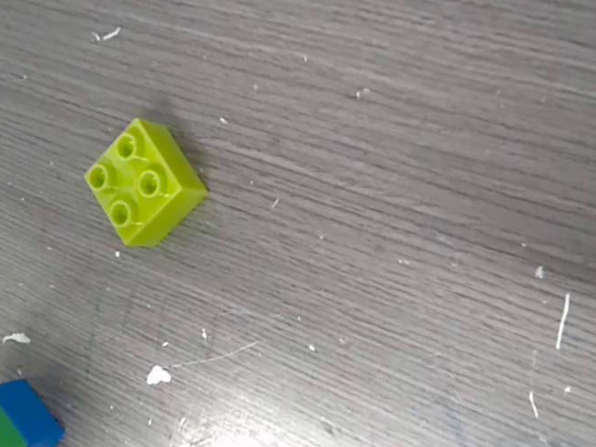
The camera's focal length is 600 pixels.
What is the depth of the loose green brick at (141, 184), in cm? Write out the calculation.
Real size ~ 3.5 cm
Edge pixels: (104, 209), (185, 156)
Size in pixels = sqrt((185 - 104)**2 + (209 - 156)**2) = 97 px
Distance from the camera = focal length * real size / size in pixels = 600 * 3.5 / 97 = 21.6 cm
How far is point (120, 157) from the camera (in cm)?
22.3
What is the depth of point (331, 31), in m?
0.216
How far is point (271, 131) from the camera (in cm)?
22.5
